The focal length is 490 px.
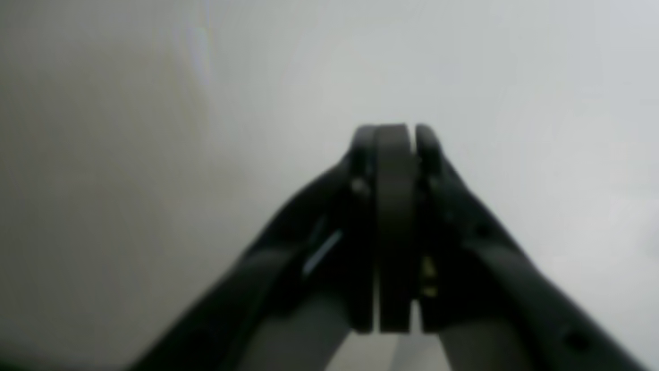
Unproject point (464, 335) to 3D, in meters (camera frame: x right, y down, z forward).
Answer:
(0.024, 0.026, 0.082)

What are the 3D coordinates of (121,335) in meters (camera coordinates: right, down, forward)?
(-0.084, 0.062, 0.212)

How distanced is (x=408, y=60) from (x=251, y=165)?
8.5 centimetres

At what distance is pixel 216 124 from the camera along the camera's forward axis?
229 millimetres

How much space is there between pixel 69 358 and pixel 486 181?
7.39 inches

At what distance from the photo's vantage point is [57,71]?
252mm

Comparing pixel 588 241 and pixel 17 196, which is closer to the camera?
pixel 588 241

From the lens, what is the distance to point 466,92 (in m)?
0.210

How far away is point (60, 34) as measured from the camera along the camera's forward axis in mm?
258

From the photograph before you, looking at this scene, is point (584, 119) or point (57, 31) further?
point (57, 31)

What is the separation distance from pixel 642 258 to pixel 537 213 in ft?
0.145

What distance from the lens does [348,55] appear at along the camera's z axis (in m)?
0.225

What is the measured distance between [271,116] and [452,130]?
0.268ft

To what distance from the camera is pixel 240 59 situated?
0.771ft

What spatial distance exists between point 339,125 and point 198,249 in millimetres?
80

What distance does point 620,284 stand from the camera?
17.9 cm

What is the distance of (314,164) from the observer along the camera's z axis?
0.706 feet

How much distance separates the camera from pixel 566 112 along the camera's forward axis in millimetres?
199

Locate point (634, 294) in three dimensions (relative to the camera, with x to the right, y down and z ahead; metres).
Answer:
(0.119, 0.043, 0.177)
